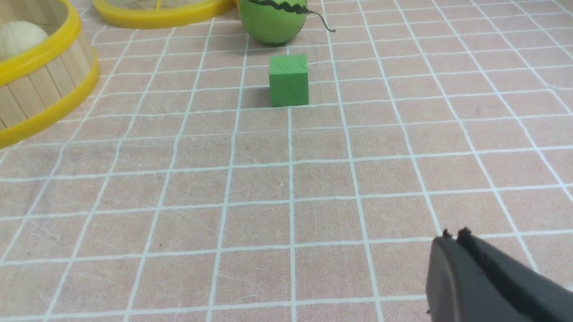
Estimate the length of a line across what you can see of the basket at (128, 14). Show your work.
Physical size ~ 15.9 cm
Opposite edges: (100, 14), (221, 14)
Size in the image = 221 - 100 = 121 px
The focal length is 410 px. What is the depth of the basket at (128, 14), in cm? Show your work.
Depth = focal length * physical size / size in the image = 410 * 15.9 / 121 = 53.9 cm
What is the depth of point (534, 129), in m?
0.336
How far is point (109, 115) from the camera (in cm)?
38.6
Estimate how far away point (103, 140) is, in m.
0.359
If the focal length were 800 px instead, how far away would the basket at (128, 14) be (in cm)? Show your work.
Depth = focal length * physical size / size in the image = 800 * 15.9 / 121 = 105.1 cm
